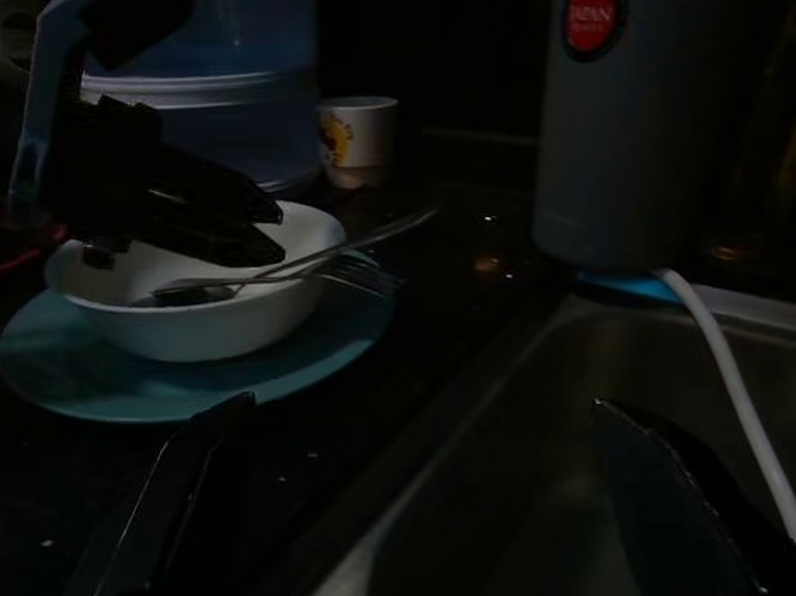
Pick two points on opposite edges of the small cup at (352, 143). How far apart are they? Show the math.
Physical size ≈ 7.5 cm
Edges: (320, 143), (395, 143)
Apparent size = 395 - 320 = 75 px
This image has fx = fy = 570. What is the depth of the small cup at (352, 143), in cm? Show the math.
Depth = focal length · physical size / apparent size = 570 · 7.5 / 75 = 57.0 cm
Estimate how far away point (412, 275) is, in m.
0.399
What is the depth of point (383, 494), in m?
0.249
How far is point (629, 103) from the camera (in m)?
0.340
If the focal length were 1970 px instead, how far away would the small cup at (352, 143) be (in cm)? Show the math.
Depth = focal length · physical size / apparent size = 1970 · 7.5 / 75 = 197.0 cm
